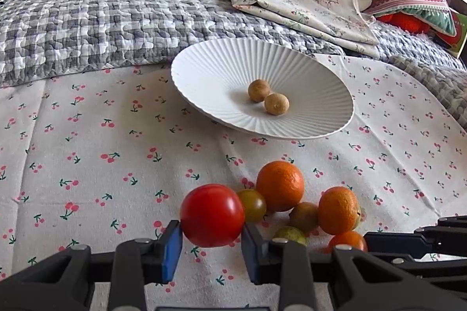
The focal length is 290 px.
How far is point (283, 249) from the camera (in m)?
0.099
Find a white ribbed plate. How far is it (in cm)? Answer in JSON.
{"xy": [212, 72], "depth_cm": 35.6}
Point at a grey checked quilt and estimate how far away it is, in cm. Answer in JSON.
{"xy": [81, 23], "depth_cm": 35.7}
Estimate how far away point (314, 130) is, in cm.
27.6
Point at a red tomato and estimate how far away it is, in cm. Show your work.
Position in the image: (212, 211)
Endpoints: (180, 215), (244, 215)
Span in pixels = 244 - 180 = 64 px
Actual span ~ 3.2 cm
Distance from the camera = focal length * actual span / span in pixels = 290 * 3.2 / 64 = 14.5 cm
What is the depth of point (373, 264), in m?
0.077
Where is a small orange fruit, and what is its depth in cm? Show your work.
Position in the image: (280, 180)
Endpoints: (268, 163), (293, 207)
Span in pixels = sqrt((293 - 268)**2 + (207 - 163)**2) = 51 px
Actual span ~ 4.1 cm
Distance from the camera = focal length * actual span / span in pixels = 290 * 4.1 / 51 = 23.3 cm
